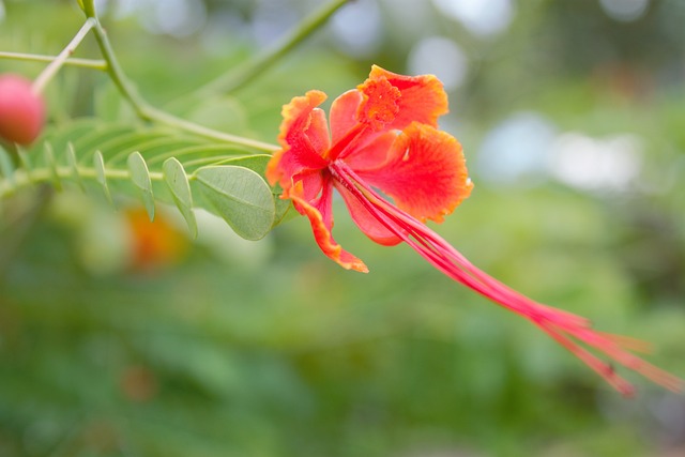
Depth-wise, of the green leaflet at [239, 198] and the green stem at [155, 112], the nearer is the green leaflet.
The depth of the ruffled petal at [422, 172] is 21.0 centimeters.
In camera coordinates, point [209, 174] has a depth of 19.7 centimeters.
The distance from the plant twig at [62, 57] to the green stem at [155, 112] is 4.6 centimeters.
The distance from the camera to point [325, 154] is 20.3 centimeters.
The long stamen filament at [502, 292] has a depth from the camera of 20.9 centimeters.
